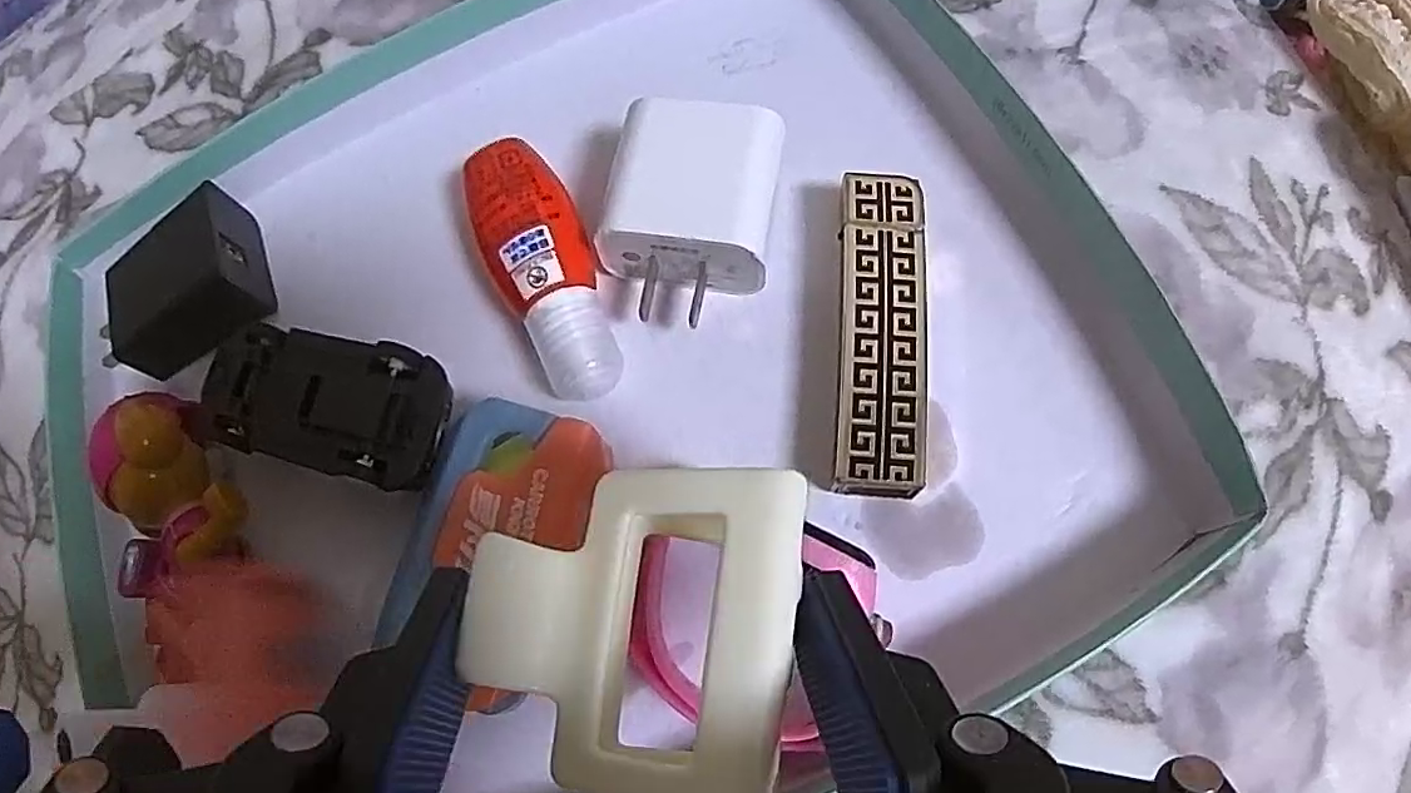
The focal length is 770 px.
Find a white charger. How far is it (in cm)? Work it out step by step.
Location: (696, 189)
Edges: (675, 291), (701, 101)
Apparent size = sqrt((701 - 675)^2 + (291 - 101)^2) = 192 px
Physical size: about 4.9 cm
Distance from the camera = focal length * physical size / apparent size = 770 * 4.9 / 192 = 19.7 cm
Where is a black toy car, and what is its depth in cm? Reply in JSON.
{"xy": [327, 407], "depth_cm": 17.6}
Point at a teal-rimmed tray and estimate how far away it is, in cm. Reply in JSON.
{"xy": [1026, 127], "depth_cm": 17.4}
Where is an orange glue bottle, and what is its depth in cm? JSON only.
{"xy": [534, 252], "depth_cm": 18.8}
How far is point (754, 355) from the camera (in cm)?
19.1
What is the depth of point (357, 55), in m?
0.21
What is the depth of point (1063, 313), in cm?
18.0
